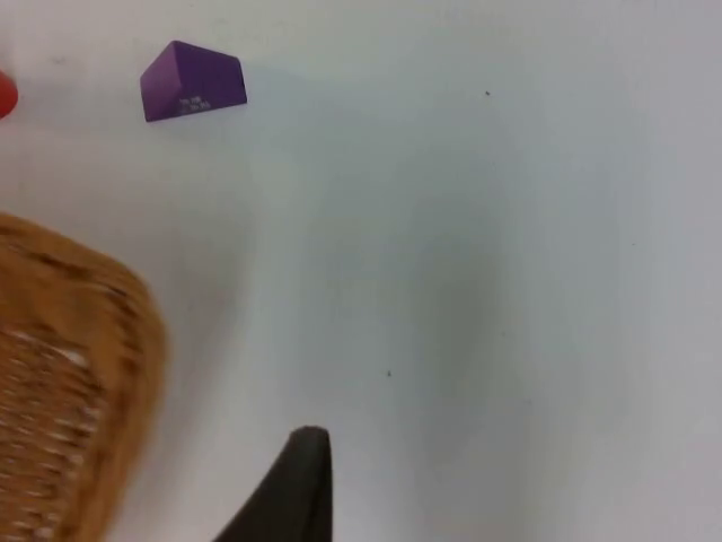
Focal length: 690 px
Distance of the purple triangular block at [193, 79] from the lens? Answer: approx. 370 millimeters
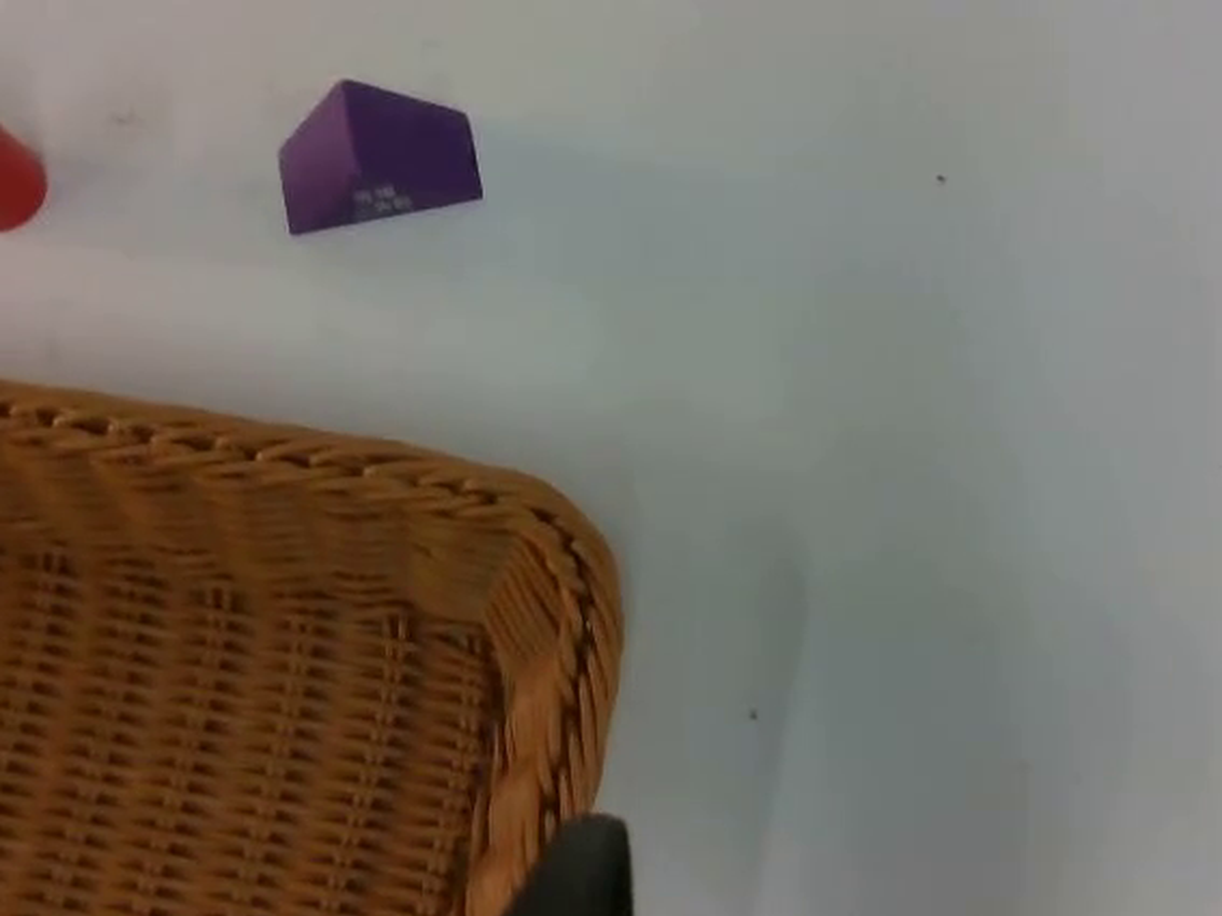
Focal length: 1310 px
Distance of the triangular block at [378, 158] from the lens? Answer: approx. 371 millimeters
